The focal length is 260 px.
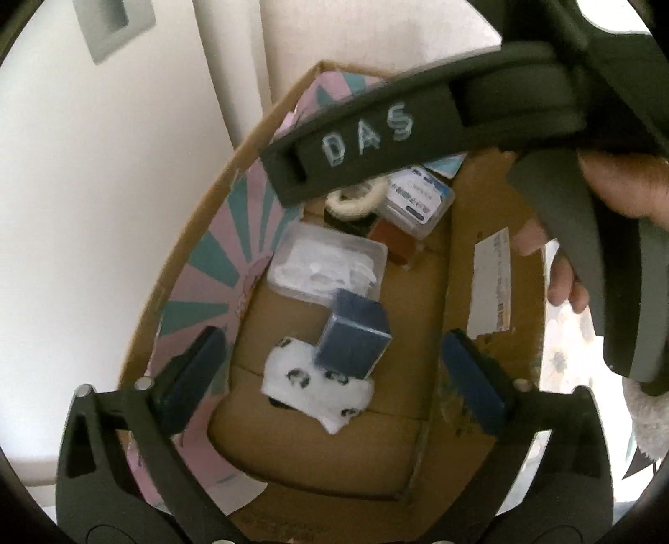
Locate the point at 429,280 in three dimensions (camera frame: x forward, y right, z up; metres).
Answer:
(0.222, 0.087, -0.009)

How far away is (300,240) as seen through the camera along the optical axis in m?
0.217

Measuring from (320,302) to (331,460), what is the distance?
13.1 cm

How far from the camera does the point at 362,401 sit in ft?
0.548

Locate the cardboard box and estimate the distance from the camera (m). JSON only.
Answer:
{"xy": [435, 293], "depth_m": 0.218}

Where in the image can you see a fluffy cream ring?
[356,204]

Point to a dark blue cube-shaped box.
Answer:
(353, 335)

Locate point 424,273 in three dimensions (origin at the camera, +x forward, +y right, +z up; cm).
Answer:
(22.4, 8.3, -0.3)

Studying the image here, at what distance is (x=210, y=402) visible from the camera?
161 mm

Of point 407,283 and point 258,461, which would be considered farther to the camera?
point 407,283

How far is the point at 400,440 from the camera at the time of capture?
0.169 metres

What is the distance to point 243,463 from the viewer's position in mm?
157

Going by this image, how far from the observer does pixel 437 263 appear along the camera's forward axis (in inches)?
8.98

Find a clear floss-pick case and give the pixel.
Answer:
(420, 201)

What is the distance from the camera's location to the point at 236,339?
0.650ft

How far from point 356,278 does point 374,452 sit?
0.474ft

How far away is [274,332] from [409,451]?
0.150 metres

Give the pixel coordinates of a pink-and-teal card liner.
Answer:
(218,268)

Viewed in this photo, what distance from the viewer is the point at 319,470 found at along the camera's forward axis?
0.159 m
